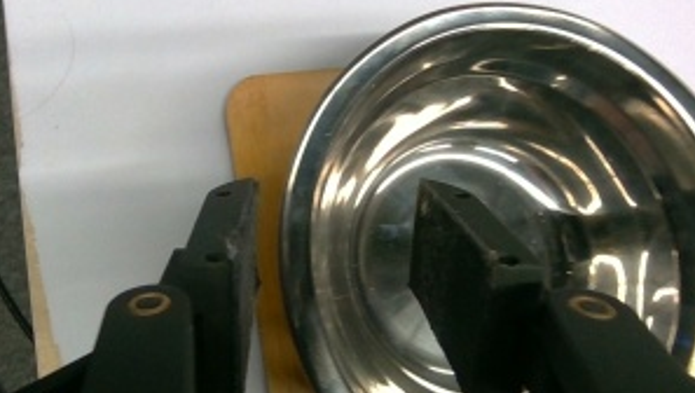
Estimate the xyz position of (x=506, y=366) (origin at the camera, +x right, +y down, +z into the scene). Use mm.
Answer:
(24, 26, 81)

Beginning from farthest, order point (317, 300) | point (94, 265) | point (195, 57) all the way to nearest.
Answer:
point (195, 57) > point (94, 265) > point (317, 300)

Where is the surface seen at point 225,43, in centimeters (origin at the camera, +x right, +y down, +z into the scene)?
(-4.4, -5.5, 17.7)

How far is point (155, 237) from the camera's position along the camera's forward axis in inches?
6.24

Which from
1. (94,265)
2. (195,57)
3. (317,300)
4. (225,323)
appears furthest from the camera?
(195,57)

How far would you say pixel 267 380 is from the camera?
0.520ft

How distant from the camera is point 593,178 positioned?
6.91 inches

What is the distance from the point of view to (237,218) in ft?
0.329

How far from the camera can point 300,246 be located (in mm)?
119

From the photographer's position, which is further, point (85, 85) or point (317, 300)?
point (85, 85)

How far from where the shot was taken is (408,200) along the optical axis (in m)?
0.176

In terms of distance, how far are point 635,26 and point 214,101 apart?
0.178m

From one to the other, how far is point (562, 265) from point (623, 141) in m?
0.044

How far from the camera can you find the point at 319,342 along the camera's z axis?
0.117m

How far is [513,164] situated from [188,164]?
111mm

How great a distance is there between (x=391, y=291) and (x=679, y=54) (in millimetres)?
164

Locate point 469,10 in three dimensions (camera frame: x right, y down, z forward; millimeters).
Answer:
(33, -51, 142)

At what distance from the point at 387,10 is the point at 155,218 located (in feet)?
0.380

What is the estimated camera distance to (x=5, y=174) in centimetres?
74.3

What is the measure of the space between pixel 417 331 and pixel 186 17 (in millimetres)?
134

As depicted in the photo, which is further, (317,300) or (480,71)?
(480,71)

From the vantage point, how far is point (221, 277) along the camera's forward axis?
7.8 centimetres

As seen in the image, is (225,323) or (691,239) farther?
(691,239)
